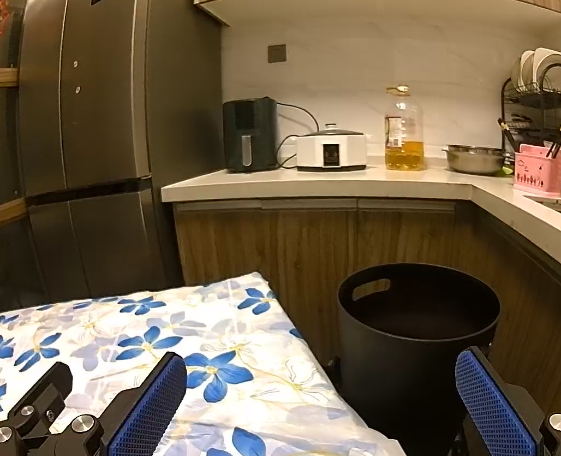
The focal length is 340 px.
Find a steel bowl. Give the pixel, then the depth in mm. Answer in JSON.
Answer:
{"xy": [475, 159], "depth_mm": 1083}

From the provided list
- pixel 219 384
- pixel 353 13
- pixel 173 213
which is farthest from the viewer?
pixel 353 13

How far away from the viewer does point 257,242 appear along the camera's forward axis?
1044 mm

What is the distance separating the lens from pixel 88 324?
19.43 inches

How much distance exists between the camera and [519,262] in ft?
1.799

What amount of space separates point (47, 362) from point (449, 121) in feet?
5.134

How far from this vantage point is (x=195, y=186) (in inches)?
40.65

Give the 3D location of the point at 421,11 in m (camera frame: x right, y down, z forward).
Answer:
(0.562, -0.961, 1.121)

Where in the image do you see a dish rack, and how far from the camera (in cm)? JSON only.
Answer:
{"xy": [546, 89], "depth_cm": 81.4}

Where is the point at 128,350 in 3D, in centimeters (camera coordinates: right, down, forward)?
(-22.4, 16.9, 42.0)

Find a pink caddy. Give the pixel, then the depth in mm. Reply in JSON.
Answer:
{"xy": [541, 175], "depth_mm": 679}

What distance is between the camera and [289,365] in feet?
1.328

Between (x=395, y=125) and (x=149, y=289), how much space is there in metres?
1.048

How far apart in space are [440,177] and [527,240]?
0.471 meters

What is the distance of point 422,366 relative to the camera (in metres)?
0.303

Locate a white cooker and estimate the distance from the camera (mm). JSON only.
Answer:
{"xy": [332, 149], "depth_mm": 1134}

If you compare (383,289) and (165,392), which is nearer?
(165,392)

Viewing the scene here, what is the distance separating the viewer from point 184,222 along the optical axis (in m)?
1.091

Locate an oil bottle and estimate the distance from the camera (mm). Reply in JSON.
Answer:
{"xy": [403, 130], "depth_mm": 1150}

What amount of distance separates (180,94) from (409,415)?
120.8 cm

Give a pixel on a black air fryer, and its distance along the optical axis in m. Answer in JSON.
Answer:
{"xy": [250, 136], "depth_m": 1.247}

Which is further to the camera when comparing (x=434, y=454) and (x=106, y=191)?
(x=106, y=191)

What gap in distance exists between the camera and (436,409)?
0.322m
